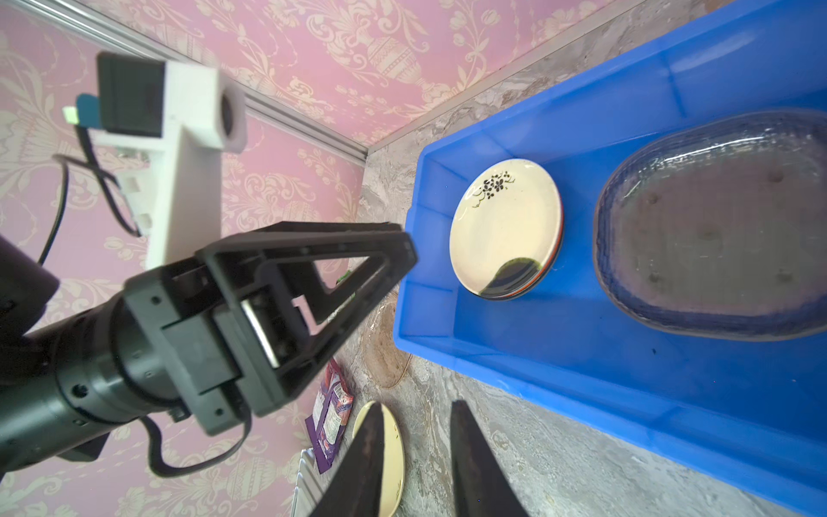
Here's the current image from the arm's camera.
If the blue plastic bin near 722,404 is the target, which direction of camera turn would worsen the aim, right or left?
left

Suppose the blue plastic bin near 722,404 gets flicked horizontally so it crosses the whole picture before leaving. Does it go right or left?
left

